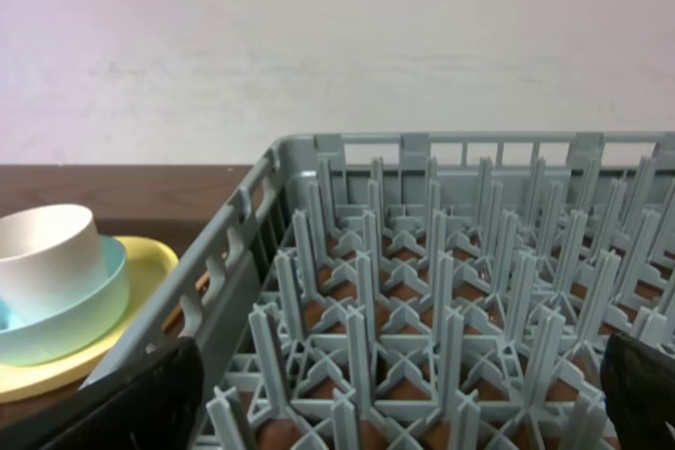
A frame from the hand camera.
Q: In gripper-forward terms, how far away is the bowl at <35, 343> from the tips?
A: Close to 14.6 centimeters.
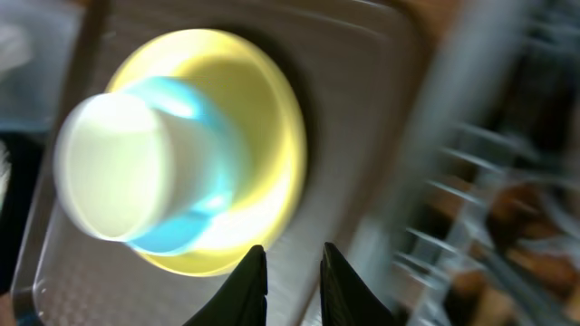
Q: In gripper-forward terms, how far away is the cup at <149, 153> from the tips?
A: Close to 6.3 centimeters.
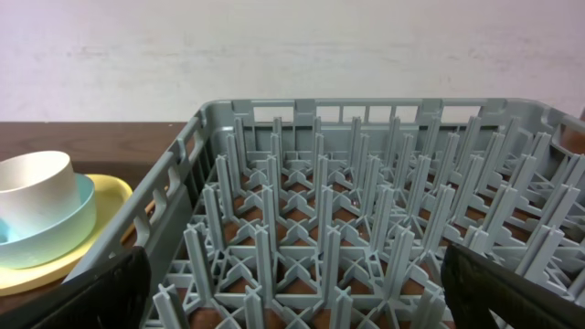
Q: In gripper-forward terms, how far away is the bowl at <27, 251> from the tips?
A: Close to 14.5 centimeters.
